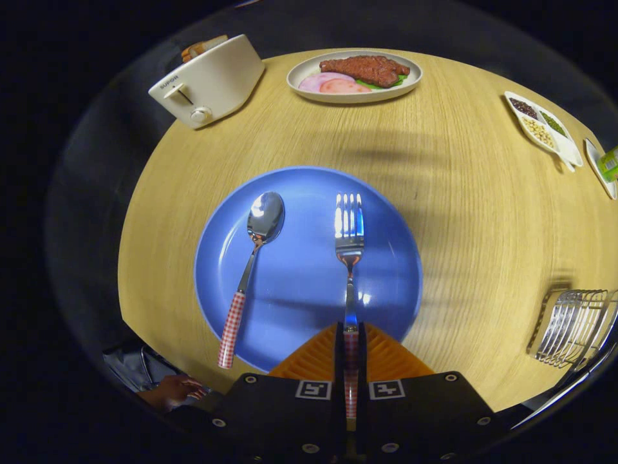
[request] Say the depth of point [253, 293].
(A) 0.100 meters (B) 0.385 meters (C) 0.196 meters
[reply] (C) 0.196 meters
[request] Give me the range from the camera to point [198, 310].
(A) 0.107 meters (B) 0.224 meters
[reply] (B) 0.224 meters
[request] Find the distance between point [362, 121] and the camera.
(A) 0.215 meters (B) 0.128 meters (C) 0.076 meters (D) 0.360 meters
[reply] (A) 0.215 meters
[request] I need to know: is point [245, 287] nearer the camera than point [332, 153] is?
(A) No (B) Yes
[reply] (B) Yes
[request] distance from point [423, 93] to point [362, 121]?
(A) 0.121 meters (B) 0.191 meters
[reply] (A) 0.121 meters
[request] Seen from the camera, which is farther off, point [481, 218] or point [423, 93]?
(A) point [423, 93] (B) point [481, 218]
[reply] (A) point [423, 93]
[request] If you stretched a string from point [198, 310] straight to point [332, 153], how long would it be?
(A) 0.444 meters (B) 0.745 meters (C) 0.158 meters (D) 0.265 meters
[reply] (D) 0.265 meters
